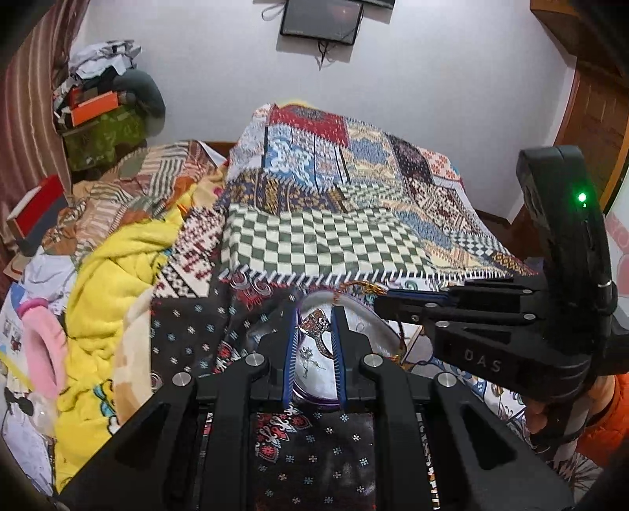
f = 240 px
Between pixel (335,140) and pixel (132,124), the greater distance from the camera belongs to pixel (132,124).
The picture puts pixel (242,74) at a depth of 1.043 meters.
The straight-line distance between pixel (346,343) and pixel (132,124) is 1.600 meters.
